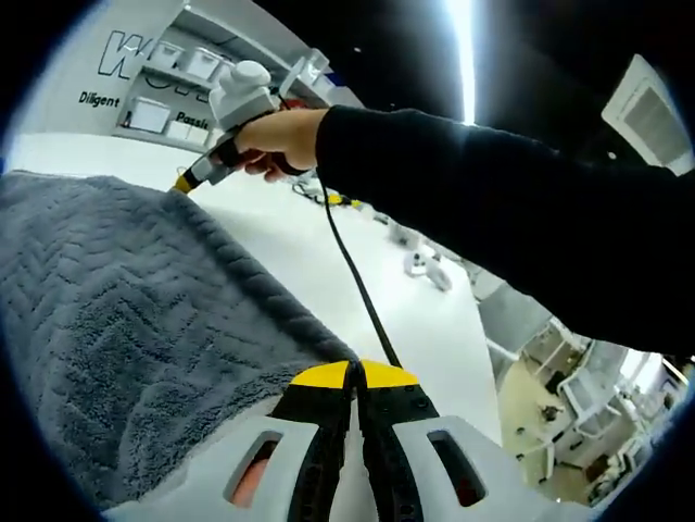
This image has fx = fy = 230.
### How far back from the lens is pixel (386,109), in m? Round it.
About 3.57 m.

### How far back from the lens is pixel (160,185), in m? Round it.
About 0.26 m.

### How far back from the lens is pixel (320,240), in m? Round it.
About 0.40 m.

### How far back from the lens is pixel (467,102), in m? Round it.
About 2.09 m.

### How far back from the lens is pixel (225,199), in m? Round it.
About 0.35 m.

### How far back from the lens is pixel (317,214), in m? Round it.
About 0.63 m.

